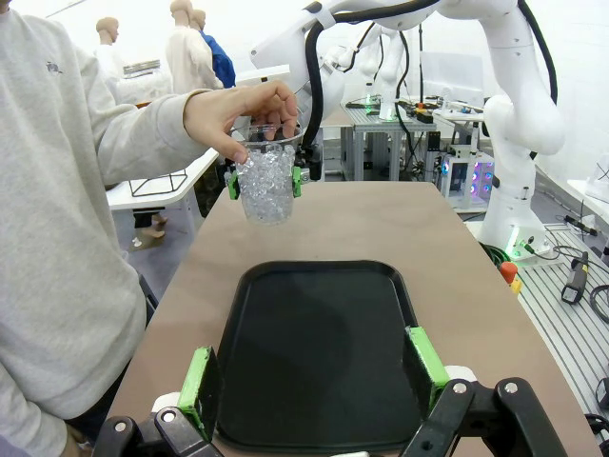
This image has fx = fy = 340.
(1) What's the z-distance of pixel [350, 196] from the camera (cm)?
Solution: 85.6 cm
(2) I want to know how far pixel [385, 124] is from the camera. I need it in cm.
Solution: 223.7 cm
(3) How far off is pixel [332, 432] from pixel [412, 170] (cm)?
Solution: 265.3 cm
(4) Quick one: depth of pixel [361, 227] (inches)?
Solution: 28.5 in
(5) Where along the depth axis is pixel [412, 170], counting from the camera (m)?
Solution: 2.721 m
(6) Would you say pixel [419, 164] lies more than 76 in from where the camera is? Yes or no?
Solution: yes
